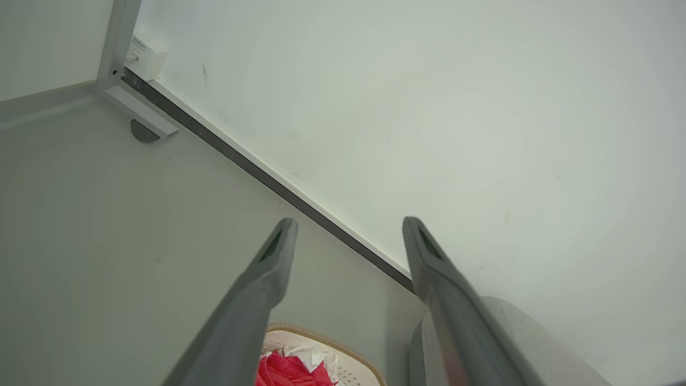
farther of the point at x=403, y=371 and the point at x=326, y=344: the point at x=403, y=371
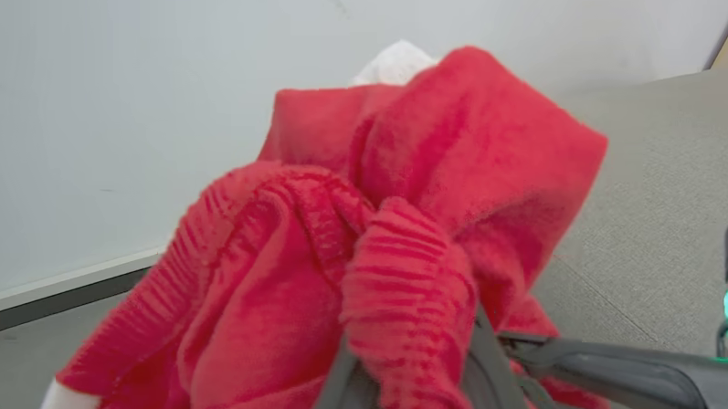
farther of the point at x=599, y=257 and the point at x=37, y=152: the point at x=37, y=152
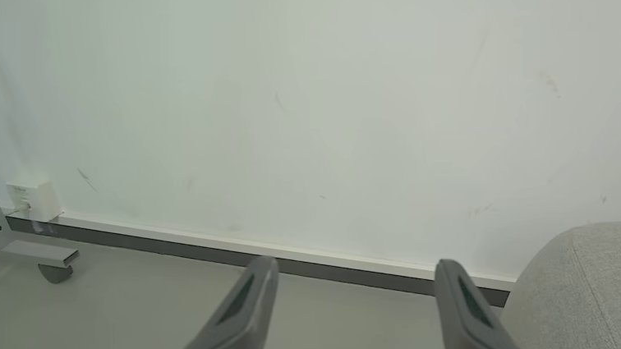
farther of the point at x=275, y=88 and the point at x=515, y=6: the point at x=275, y=88
